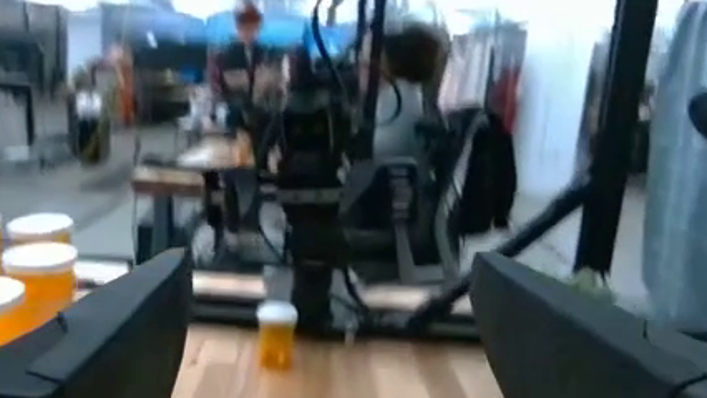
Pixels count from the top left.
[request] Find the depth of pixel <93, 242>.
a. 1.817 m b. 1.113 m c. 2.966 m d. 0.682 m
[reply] c. 2.966 m
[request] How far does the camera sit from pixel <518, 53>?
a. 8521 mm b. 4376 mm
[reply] b. 4376 mm
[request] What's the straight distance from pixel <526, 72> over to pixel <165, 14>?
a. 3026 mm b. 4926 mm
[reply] a. 3026 mm
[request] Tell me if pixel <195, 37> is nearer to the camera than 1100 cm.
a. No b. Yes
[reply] b. Yes
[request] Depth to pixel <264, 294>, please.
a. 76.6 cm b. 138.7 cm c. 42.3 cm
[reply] a. 76.6 cm
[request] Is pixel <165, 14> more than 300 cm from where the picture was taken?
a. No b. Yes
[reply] b. Yes
